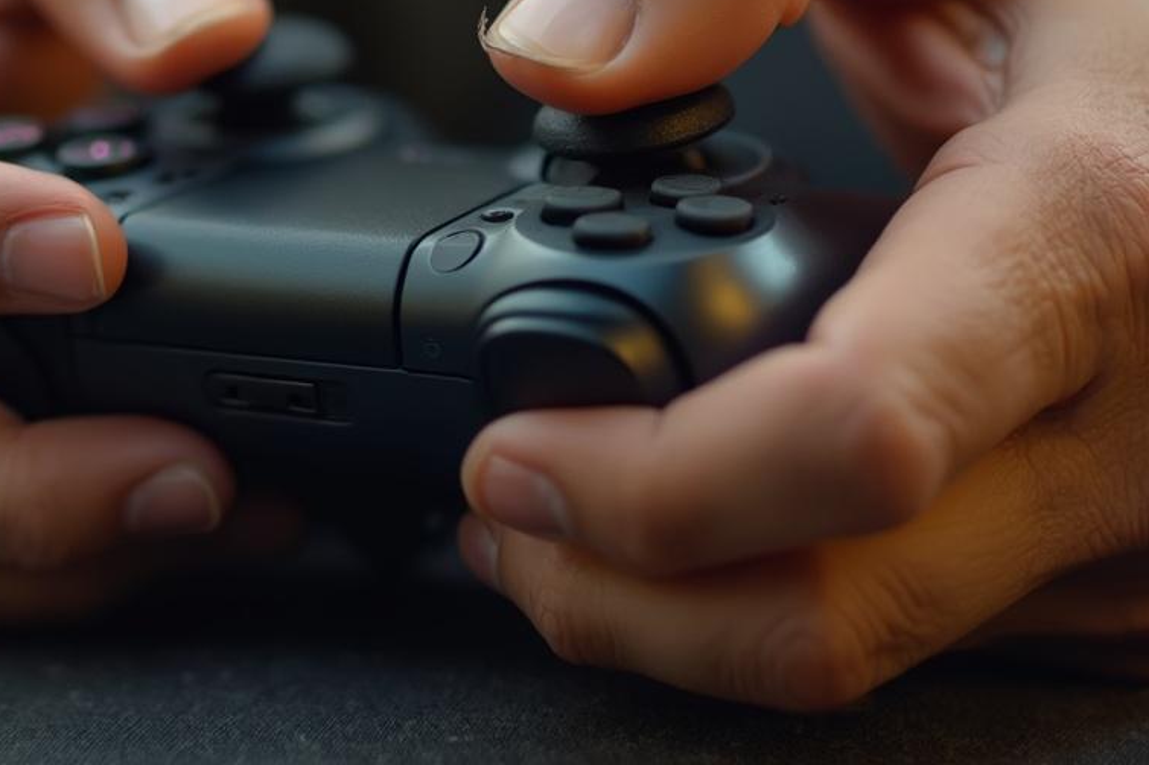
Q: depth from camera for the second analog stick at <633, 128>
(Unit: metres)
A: 0.307 metres
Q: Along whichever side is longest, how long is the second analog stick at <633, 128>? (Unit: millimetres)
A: 23 millimetres
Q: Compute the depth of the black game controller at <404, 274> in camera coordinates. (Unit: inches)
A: 11.9 inches
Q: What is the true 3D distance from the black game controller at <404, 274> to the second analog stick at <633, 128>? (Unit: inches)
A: 1.3 inches
